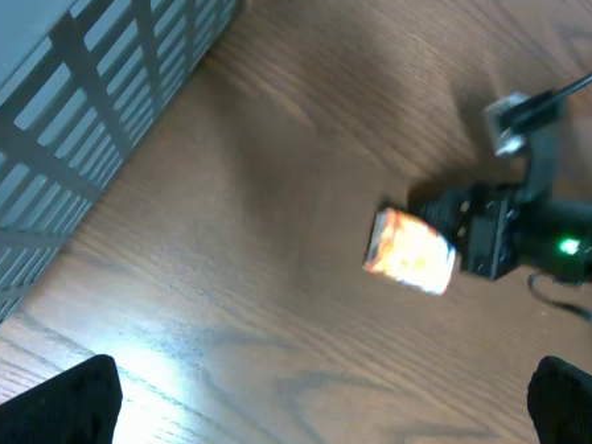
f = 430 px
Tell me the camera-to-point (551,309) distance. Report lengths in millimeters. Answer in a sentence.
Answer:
I'd say 419 mm.
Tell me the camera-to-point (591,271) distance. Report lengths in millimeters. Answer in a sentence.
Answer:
I'd say 270 mm.
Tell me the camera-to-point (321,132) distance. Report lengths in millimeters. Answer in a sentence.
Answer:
I'd say 393 mm.
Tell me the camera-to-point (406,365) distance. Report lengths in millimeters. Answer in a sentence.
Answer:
I'd say 385 mm.
